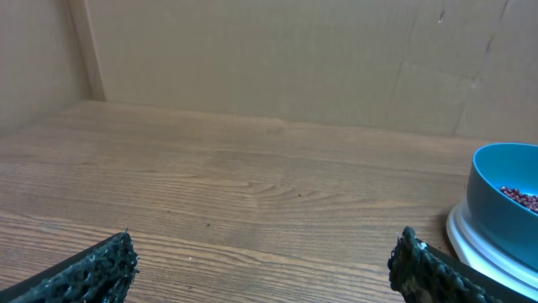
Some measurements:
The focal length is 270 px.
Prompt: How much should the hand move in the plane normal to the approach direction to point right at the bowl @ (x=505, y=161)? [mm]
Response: 287 millimeters to the right, 82 millimeters down.

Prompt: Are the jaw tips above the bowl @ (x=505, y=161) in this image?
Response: No.

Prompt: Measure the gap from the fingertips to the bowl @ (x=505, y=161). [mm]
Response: 370 millimeters.

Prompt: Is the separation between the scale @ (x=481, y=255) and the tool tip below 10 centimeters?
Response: No.

